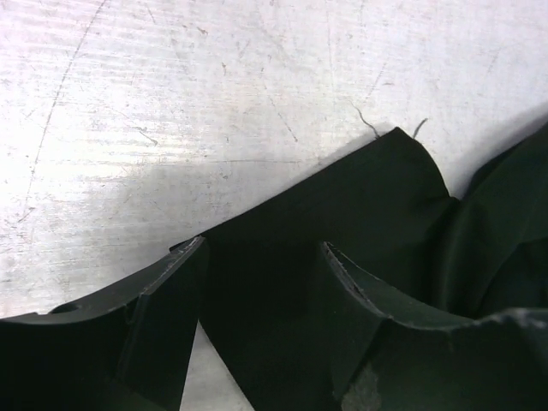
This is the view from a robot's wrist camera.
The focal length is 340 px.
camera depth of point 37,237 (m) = 0.133
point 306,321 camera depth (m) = 0.171
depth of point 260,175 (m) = 0.161
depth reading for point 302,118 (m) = 0.166
